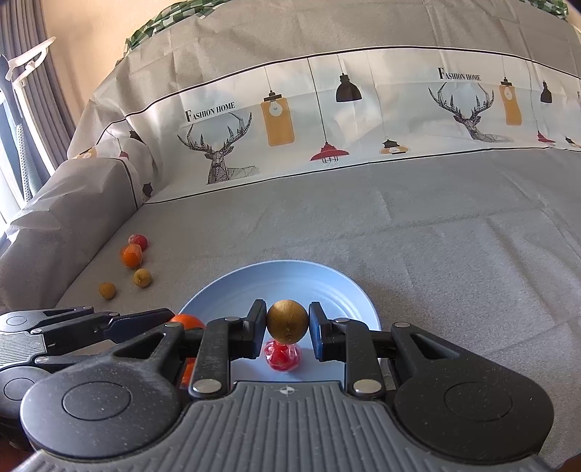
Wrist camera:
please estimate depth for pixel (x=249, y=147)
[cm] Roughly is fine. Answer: That's 60 cm.
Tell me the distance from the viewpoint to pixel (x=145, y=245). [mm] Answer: Pixel (x=145, y=245) sits about 430 mm away.
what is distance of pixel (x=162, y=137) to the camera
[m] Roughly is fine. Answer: Pixel (x=162, y=137) sits about 0.60 m away.
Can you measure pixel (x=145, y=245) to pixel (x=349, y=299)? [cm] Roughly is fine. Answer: About 36 cm, straight-line.
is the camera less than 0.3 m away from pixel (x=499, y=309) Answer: yep
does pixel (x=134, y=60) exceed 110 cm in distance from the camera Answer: nope
